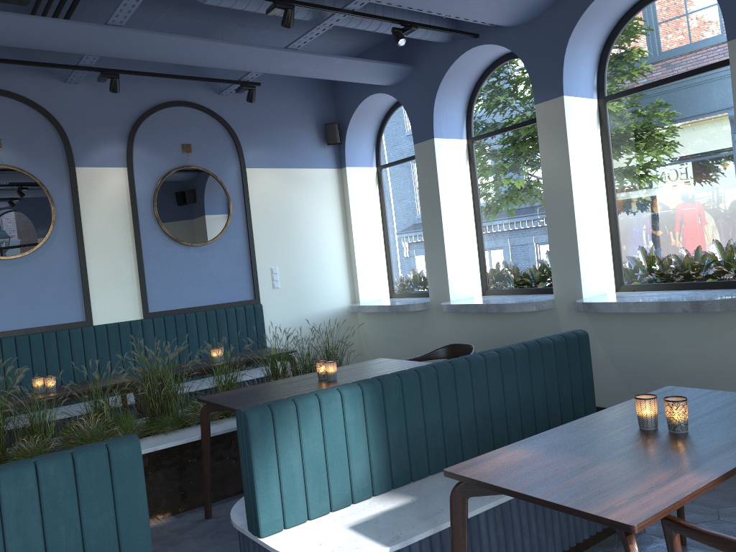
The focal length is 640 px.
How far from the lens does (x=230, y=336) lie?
6.88m

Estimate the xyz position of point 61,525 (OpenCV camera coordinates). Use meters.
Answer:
(-0.99, 0.80, 2.05)

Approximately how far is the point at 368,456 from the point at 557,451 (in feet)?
2.90

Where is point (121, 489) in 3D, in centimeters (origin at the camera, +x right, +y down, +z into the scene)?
(-84, 72, 217)

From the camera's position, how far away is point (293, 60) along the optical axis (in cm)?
590

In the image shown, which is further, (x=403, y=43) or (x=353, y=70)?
(x=353, y=70)

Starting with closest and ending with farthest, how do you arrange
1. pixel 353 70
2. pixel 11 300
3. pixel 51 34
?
1. pixel 51 34
2. pixel 11 300
3. pixel 353 70

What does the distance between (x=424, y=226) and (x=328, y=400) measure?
4.31 metres

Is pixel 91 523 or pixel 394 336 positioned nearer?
pixel 91 523

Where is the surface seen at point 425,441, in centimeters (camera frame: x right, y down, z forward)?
(27, 77, 297)

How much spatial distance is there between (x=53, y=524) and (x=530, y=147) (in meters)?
5.29

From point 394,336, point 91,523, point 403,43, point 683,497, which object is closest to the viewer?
point 683,497

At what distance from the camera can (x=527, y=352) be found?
341 centimetres

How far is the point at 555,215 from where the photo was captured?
17.8ft

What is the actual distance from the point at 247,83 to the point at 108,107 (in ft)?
4.59

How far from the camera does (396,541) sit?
7.63 ft

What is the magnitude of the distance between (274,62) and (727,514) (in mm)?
4909

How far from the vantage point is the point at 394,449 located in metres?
2.86

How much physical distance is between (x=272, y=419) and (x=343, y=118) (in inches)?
229

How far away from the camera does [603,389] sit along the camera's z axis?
520 cm

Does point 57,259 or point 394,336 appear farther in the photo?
point 394,336

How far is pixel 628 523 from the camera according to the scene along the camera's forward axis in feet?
5.23

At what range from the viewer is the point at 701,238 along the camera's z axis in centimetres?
495
